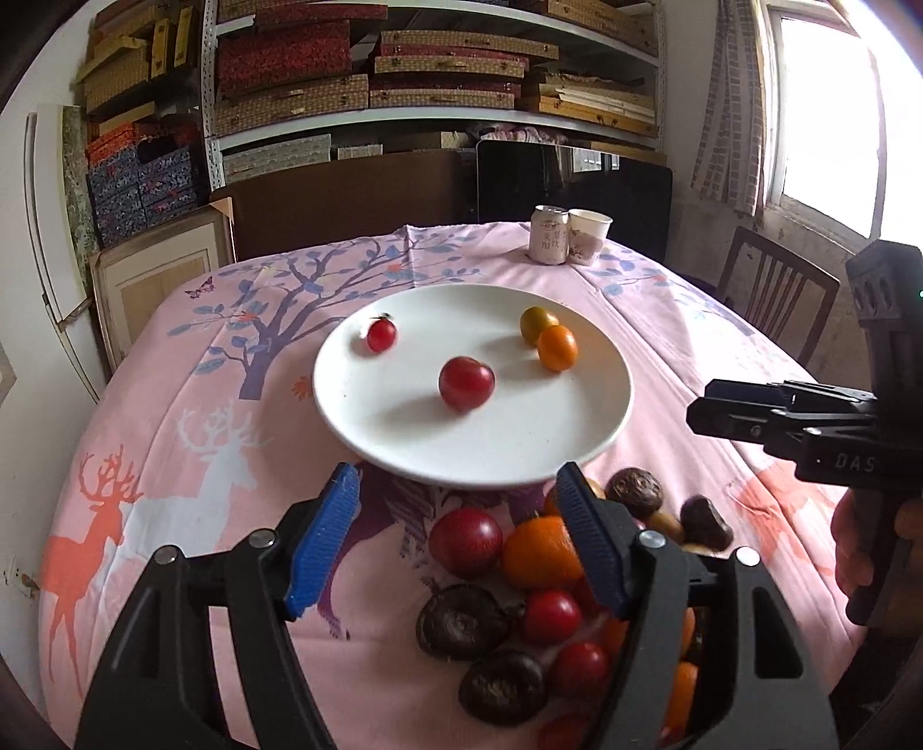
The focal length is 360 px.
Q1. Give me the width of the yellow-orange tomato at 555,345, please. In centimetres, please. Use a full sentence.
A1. A gripper closing on the yellow-orange tomato at 555,345 needs an opening of about 3.5 cm.

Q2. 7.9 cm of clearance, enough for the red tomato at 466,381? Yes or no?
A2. yes

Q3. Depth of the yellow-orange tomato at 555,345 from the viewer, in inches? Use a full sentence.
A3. From where the picture was taken, the yellow-orange tomato at 555,345 is about 11.6 in away.

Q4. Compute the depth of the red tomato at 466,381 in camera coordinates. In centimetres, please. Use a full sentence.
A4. Measured from the camera, the red tomato at 466,381 is 25.1 cm away.

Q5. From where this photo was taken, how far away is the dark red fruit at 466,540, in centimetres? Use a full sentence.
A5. The camera sees the dark red fruit at 466,540 at a depth of 16.3 cm.

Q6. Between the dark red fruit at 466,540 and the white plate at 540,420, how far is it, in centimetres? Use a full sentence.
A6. The actual distance between the white plate at 540,420 and the dark red fruit at 466,540 is close to 12.6 cm.

